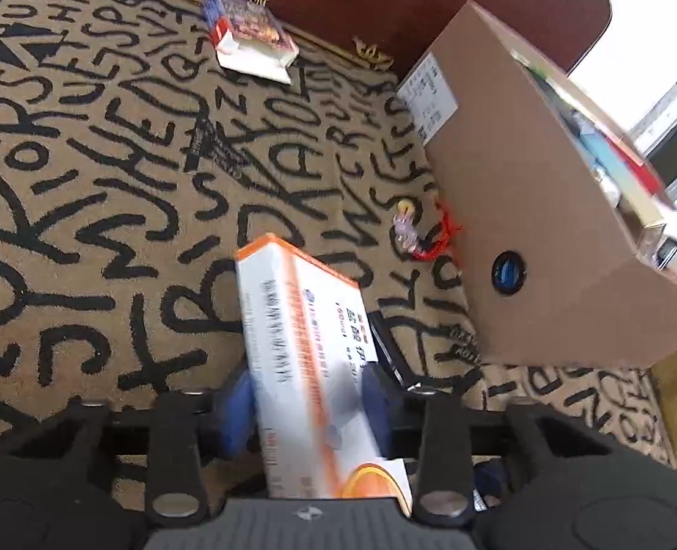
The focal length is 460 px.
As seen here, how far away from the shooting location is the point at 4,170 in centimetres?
16.3

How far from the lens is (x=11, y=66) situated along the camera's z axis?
195 millimetres

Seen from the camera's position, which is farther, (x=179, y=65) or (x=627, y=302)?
(x=179, y=65)

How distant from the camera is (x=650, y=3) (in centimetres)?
38.3

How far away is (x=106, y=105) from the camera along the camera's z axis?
0.218 meters

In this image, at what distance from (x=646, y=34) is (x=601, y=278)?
0.461 meters

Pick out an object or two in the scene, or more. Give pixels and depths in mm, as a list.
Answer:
- lettered tablecloth [9, 153]: 169 mm
- small packet [250, 34]: 296 mm
- brown cardboard box [548, 221]: 229 mm
- red-corded charm [422, 229]: 295 mm

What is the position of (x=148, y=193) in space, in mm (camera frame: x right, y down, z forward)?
(-91, -39, 202)

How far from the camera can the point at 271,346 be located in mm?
140

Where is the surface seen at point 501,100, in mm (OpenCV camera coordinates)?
(109, -114, 271)

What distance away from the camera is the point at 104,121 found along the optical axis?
0.693ft

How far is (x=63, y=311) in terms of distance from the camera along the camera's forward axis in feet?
0.491

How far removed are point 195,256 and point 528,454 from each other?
0.164 m

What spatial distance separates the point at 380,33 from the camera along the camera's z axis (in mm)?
386

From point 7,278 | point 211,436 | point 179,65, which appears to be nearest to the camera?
point 211,436

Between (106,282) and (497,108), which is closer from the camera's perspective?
(106,282)

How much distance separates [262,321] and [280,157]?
0.148 meters

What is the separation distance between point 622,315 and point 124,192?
284 mm
